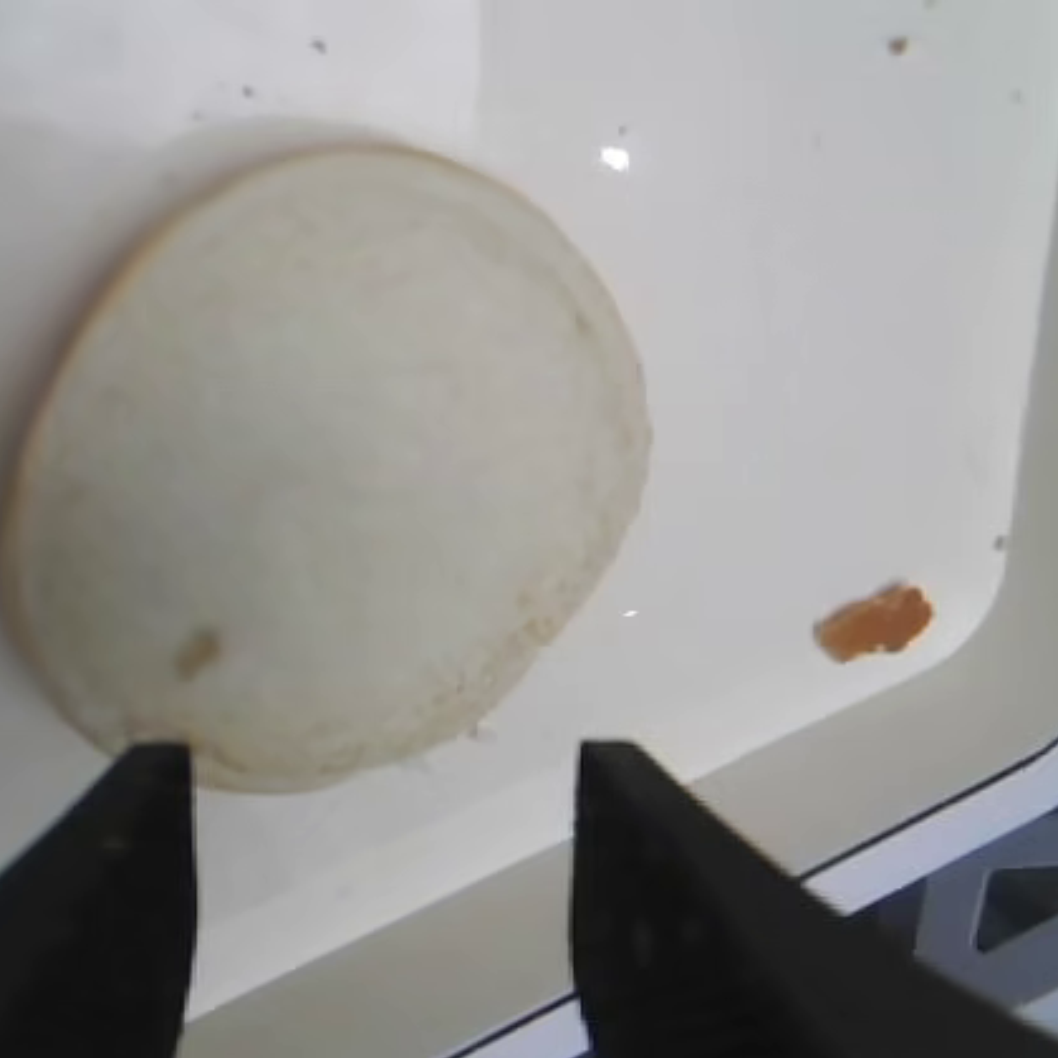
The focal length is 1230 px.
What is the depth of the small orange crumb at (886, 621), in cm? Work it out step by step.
Physical size ~ 2.4 cm
Edges: (822, 650), (931, 602)
Size in pixels = sqrt((931 - 822)**2 + (650 - 602)**2) = 119 px
Depth = focal length * physical size / size in pixels = 1230 * 2.4 / 119 = 24.8 cm
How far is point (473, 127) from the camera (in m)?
0.163
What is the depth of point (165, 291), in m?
0.148
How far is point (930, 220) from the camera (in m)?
0.204
